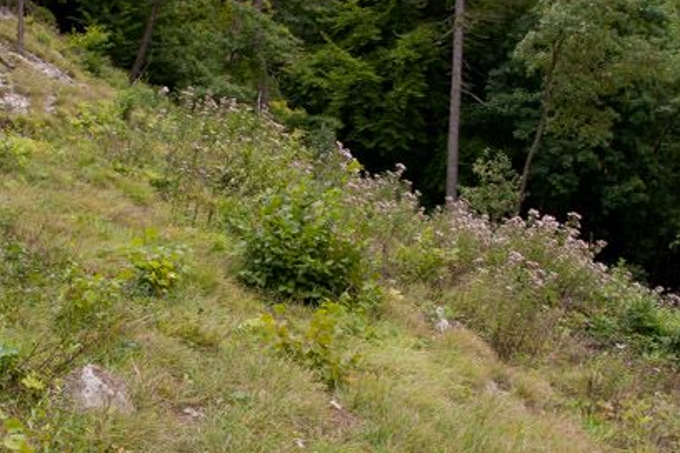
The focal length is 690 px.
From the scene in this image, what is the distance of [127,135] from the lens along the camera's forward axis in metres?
10.0

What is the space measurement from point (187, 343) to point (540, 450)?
2358mm

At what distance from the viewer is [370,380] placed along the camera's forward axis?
4683 millimetres

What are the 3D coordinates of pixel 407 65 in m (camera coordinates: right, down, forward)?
(2.50, -6.21, 27.62)

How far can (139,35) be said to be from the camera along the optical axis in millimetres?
20248

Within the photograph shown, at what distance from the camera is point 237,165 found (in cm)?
900

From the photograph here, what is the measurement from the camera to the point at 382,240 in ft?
28.5

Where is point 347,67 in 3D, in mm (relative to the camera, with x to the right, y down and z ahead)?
(183, -6118, 27163)

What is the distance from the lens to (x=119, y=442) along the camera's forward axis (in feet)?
9.98

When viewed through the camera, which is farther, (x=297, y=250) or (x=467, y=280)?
(x=467, y=280)

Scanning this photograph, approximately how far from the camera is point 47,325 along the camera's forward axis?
3.93 m

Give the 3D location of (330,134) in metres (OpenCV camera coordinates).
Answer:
(-0.27, -2.11, 16.00)

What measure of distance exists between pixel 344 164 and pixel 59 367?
7162 mm

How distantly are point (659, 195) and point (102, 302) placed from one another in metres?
27.8

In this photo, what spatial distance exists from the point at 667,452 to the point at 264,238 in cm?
365

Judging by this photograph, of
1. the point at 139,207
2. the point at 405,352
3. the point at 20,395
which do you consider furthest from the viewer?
the point at 139,207

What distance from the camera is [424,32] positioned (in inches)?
1009

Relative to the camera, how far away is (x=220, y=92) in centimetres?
1661

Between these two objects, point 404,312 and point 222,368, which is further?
point 404,312

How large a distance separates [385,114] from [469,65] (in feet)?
12.5

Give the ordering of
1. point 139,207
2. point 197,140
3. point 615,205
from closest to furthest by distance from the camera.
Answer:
point 139,207 → point 197,140 → point 615,205

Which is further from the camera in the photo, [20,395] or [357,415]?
[357,415]

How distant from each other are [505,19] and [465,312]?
2149 cm
